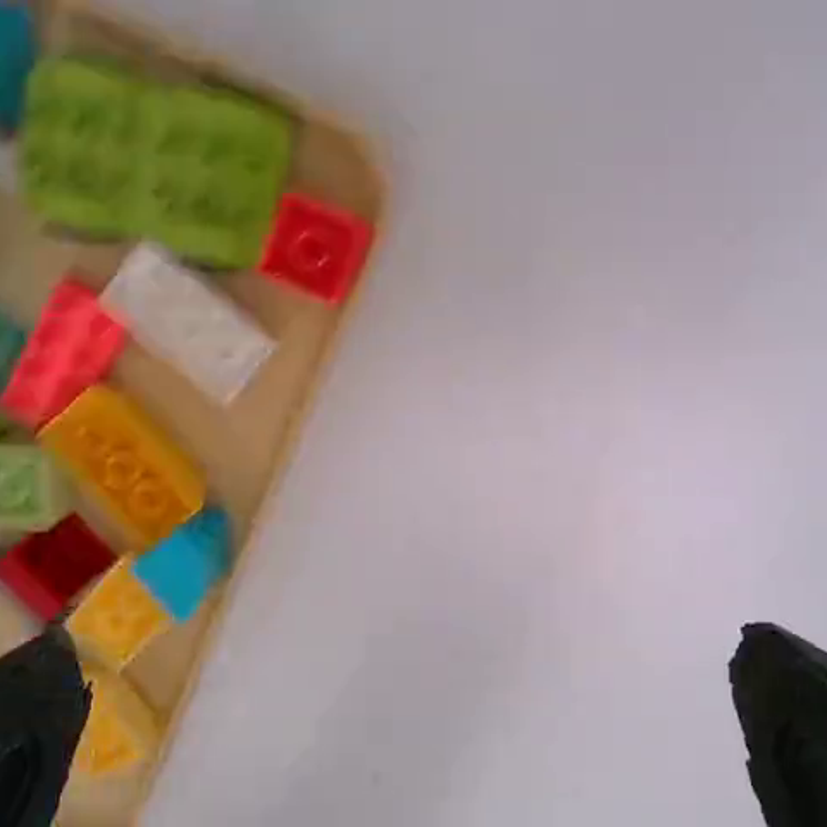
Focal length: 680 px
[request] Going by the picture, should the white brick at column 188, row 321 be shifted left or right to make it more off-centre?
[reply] left
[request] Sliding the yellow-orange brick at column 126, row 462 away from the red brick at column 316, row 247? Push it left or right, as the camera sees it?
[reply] left
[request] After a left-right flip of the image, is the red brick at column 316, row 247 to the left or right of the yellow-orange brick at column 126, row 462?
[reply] left
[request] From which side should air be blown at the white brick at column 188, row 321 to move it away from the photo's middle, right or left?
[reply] right
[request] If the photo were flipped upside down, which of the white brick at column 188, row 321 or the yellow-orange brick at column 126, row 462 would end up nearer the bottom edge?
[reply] the white brick
